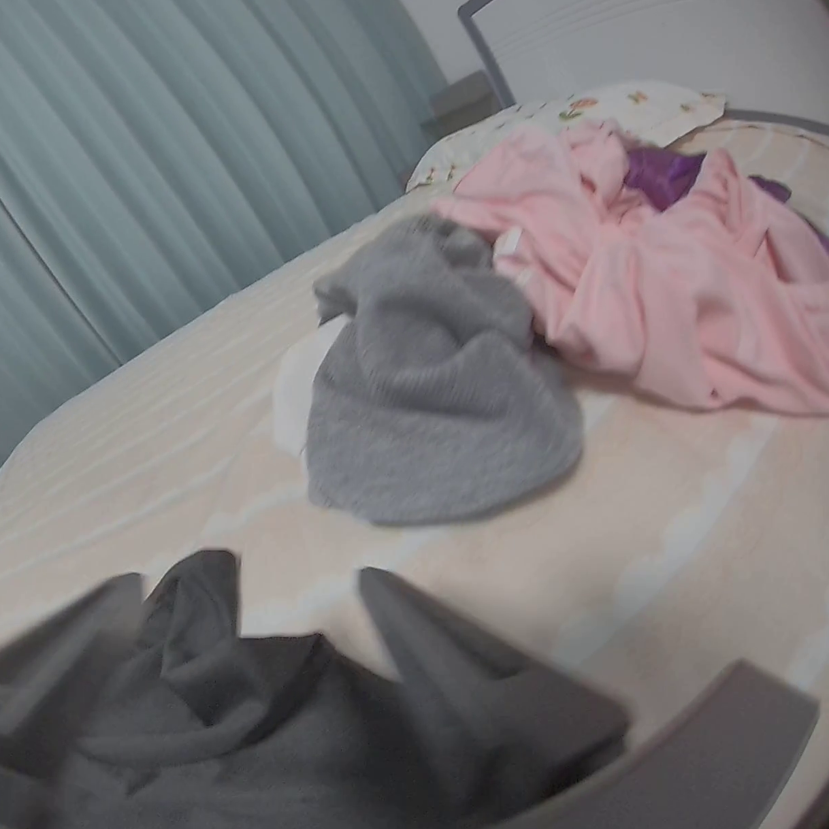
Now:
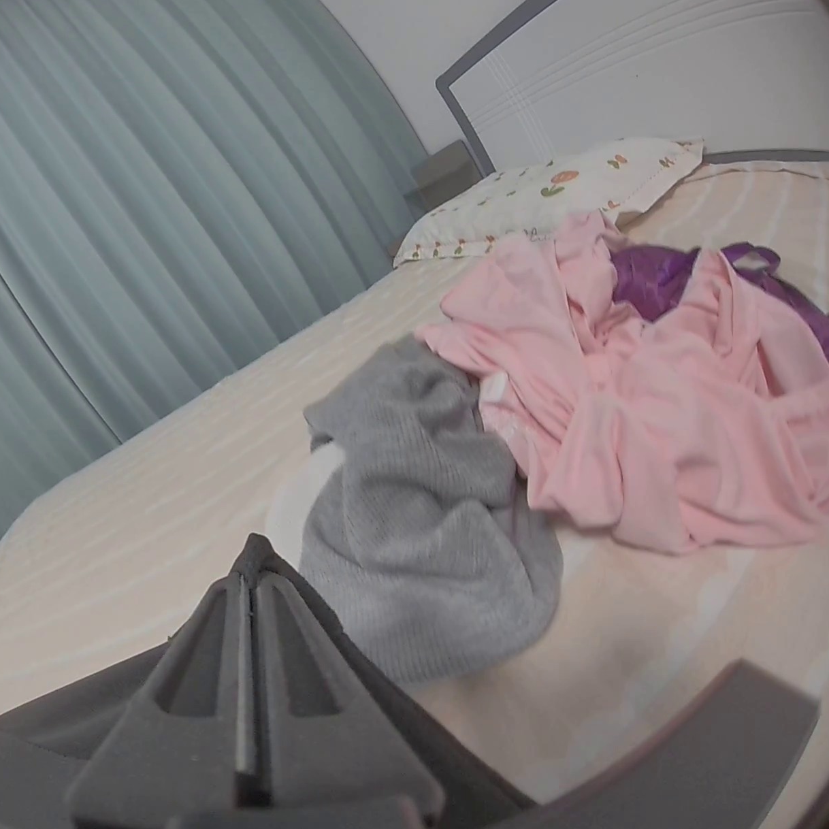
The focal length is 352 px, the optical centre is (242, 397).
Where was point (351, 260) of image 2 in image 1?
[363, 187]
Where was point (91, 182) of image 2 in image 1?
[94, 101]
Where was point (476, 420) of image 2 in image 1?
[492, 270]
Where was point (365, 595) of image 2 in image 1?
[381, 435]
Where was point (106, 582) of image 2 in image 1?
[108, 476]
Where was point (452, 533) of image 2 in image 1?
[472, 360]
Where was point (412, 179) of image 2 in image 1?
[430, 108]
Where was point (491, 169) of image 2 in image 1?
[510, 102]
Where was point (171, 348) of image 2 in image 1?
[175, 270]
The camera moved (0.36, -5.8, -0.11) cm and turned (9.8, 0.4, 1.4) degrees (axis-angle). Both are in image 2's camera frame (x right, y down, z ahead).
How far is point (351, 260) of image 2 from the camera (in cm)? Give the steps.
In image 1: (363, 187)
Lens distortion: too large to triangulate
Depth ≈ 126.6 cm
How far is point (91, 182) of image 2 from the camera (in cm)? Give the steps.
In image 1: (94, 101)
Lens distortion: too large to triangulate
Depth ≈ 112.9 cm
